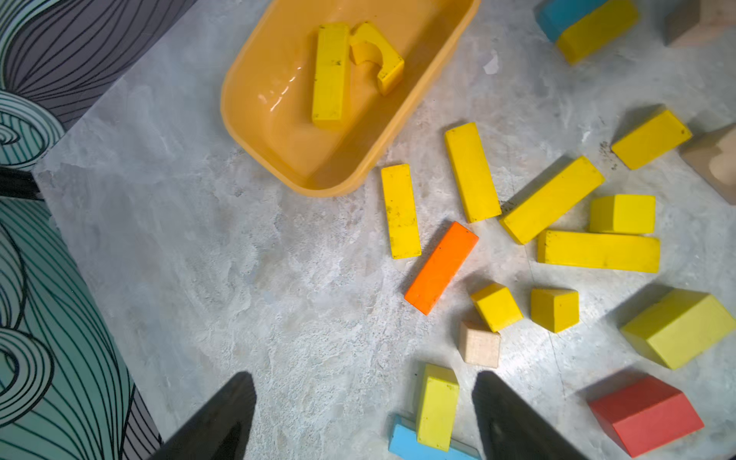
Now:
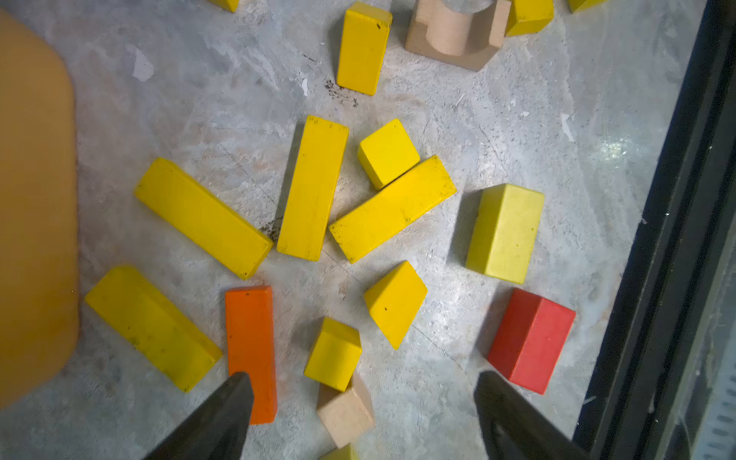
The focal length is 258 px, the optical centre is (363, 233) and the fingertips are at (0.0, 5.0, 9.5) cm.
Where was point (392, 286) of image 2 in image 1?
[556, 299]
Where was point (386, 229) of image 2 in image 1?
[585, 259]
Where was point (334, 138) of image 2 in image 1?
[589, 180]
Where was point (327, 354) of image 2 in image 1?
[499, 302]
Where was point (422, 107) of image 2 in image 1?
[664, 201]
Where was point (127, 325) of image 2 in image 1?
[392, 198]
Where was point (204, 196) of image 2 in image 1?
[483, 159]
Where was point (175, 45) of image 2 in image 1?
[520, 64]
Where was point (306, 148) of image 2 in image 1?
[566, 174]
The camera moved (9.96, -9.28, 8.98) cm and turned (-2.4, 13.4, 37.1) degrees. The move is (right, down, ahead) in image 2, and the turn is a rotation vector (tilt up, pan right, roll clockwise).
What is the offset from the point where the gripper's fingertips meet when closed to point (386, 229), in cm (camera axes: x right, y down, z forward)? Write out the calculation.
In image 1: (585, 259)
Lens distortion: small
With the camera's turn undone = (585, 259) rotated by (2.4, -13.4, -37.1) degrees = (473, 143)
Shift in x = 473 - 386 = 87 px
Pixels from centre = 473 - 363 = 110 px
Depth = (focal length × move right - pixels from centre × move ahead) / shift = (258 × 9.96 - 110 × 8.98) / 87 = (2569.68 - 987.8) / 87 = 1581.88 / 87 = 18.2 cm
Right of the camera = (x - centre x) × depth / focal length = (386 - 363) × 18.2 / 258 = 1.6 cm
Down from the camera = (y - centre y) × depth / focal length = (229 - 233) × 18.2 / 258 = -0.3 cm
From the fingertips = (right, down, depth) - fingertips = (1.6, -0.3, 18.2) - (0.0, 5.0, 9.5) = (1.6, -5.3, 8.7) cm
If I closed now, would that point be between the fingertips? no
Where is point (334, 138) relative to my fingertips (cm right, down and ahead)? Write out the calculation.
In image 1: (589, 180)
Lens distortion: small
With the camera's turn undone = (589, 180) rotated by (2.4, -13.4, -37.1) degrees = (438, 83)
Shift in x = 438 - 334 = 104 px
Pixels from centre = 438 - 363 = 75 px
Depth = (focal length × move right - pixels from centre × move ahead) / shift = (258 × 9.96 - 75 × 8.98) / 104 = (2569.68 - 673.5) / 104 = 1896.18 / 104 = 18.2 cm
Right of the camera ≈ -2.1 cm
Down from the camera ≈ -6.3 cm
From the fingertips = (right, down, depth) - fingertips = (-2.1, -6.3, 18.2) - (0.0, 5.0, 9.5) = (-2.1, -11.3, 8.7) cm
If I closed now, would that point be between the fingertips? no
